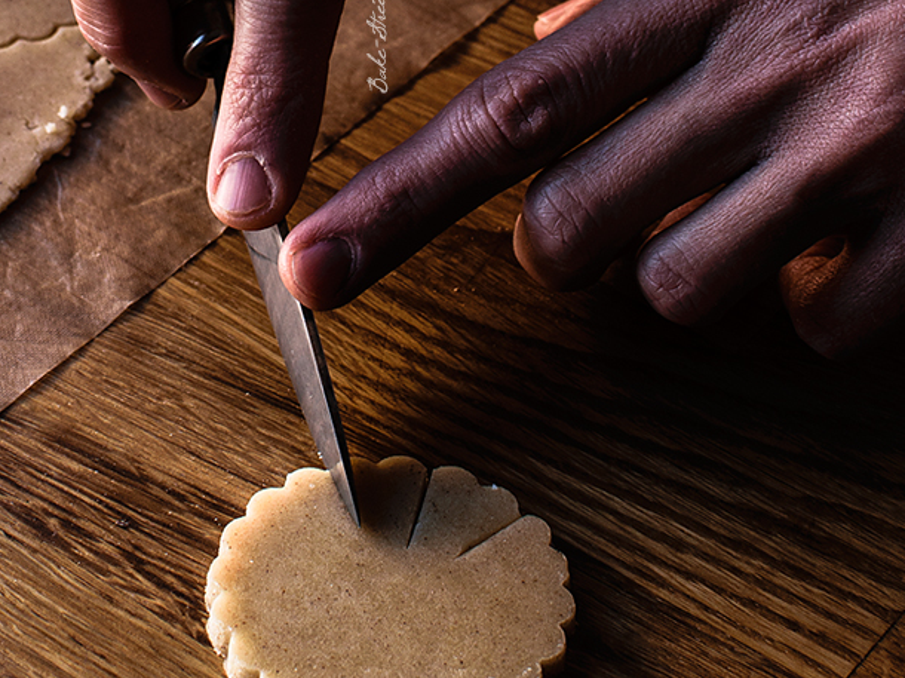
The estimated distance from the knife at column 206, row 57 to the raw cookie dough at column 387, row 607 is 4.3 in.
